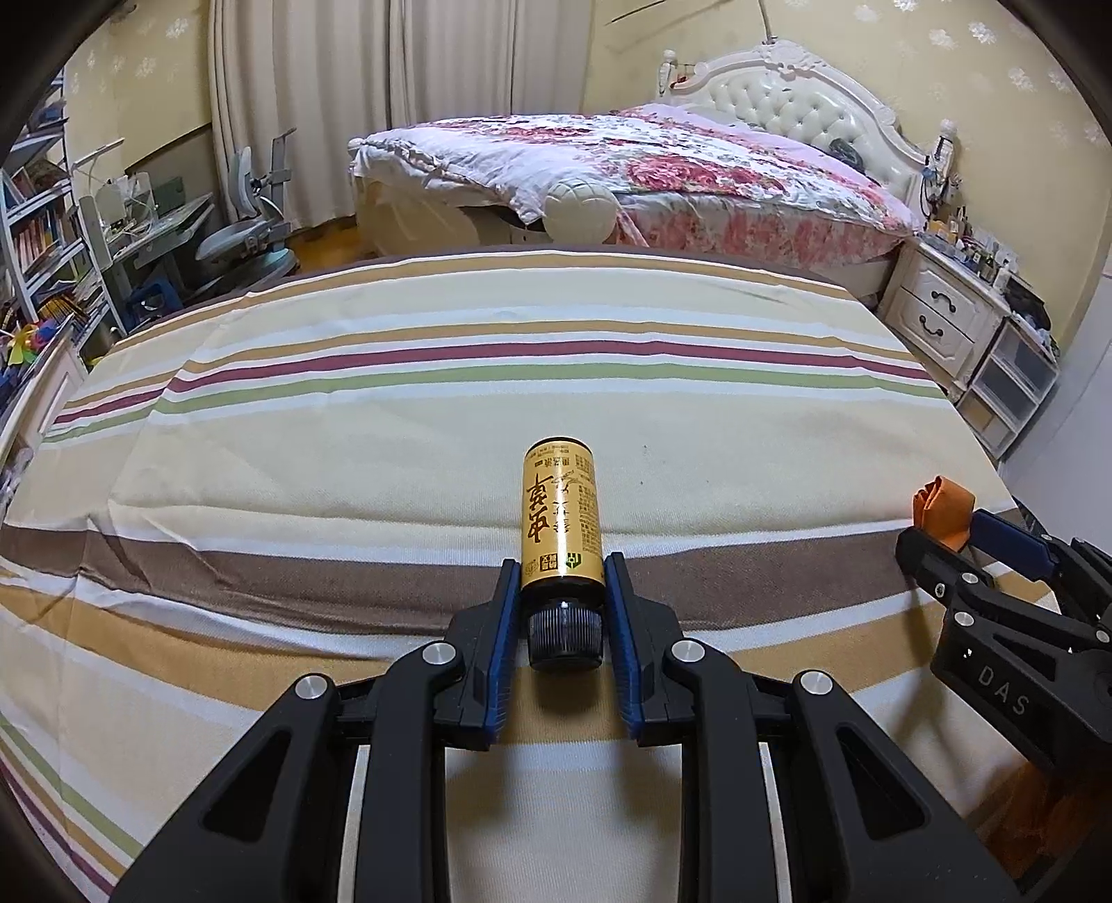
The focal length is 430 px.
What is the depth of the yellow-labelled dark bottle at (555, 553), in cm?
11.3
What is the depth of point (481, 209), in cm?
61.1
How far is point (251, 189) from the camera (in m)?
1.236
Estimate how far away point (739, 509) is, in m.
0.151
